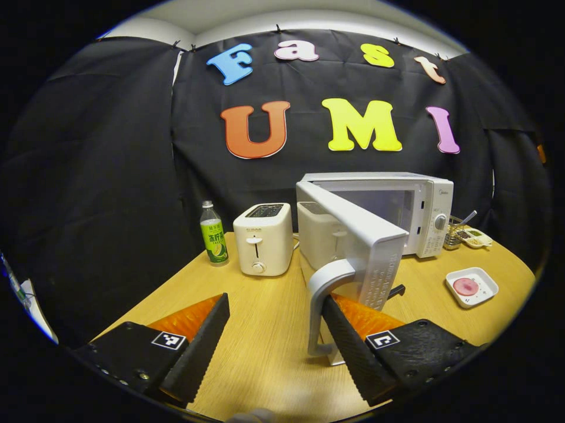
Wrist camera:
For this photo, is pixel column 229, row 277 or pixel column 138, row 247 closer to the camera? pixel column 229, row 277
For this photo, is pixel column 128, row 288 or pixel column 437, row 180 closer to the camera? pixel column 437, row 180
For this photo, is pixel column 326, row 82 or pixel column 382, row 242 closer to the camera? pixel column 382, row 242
